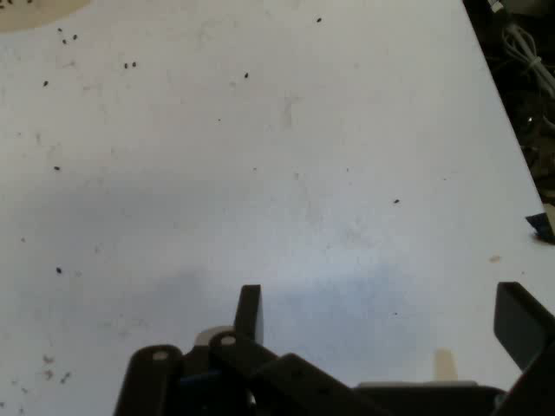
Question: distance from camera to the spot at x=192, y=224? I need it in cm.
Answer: About 26.5 centimetres

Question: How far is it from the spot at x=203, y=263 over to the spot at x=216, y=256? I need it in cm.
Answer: About 0.7 centimetres

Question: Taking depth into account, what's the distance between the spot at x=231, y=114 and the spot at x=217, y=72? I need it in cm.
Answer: About 2.9 centimetres

